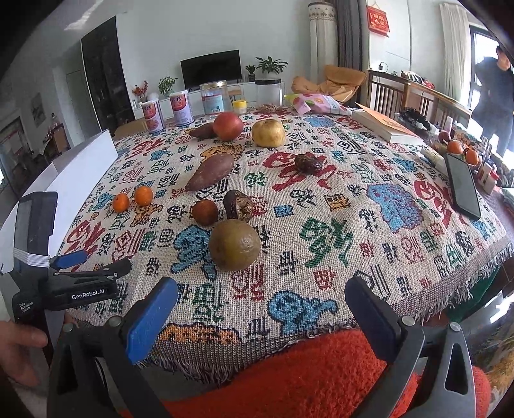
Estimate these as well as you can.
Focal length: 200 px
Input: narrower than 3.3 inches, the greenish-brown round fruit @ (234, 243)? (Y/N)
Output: Y
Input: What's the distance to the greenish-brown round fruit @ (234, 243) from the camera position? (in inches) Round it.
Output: That's 7 inches.
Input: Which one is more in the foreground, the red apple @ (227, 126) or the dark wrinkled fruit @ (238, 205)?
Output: The dark wrinkled fruit is nearer.
